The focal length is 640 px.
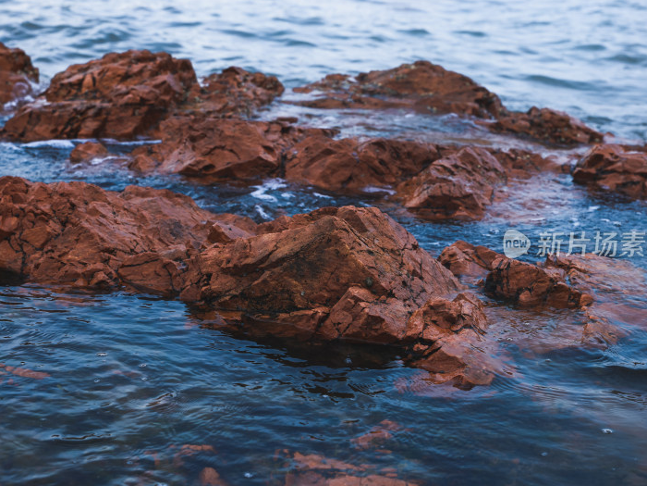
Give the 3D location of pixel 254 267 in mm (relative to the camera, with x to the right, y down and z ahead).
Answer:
(-603, 219, 5613)

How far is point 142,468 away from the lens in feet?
12.2

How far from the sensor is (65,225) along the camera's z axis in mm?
6480

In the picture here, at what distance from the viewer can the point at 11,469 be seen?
366 centimetres

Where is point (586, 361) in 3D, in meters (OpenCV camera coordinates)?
(2.07, 0.93, 4.99)

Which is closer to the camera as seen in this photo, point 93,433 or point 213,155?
point 93,433

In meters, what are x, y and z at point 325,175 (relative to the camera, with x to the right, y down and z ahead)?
(0.04, -1.02, 9.68)

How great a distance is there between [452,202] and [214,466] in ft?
19.1

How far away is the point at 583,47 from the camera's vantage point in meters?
24.2

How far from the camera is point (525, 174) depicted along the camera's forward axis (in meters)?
10.5

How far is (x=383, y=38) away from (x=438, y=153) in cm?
1531

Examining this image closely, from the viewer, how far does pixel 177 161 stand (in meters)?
10.1

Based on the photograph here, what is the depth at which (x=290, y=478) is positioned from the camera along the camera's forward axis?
3699mm

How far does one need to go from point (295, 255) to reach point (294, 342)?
752mm

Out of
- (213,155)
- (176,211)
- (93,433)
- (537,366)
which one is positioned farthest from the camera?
(213,155)

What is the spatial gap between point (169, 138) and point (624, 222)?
7.21 meters

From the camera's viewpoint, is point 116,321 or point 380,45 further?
point 380,45

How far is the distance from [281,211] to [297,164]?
1.63 meters

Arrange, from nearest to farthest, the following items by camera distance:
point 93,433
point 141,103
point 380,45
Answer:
point 93,433 < point 141,103 < point 380,45

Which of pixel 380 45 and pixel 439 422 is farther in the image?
pixel 380 45

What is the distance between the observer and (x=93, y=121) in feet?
38.6

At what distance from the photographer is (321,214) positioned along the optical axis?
602 centimetres

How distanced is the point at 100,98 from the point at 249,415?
9877 mm
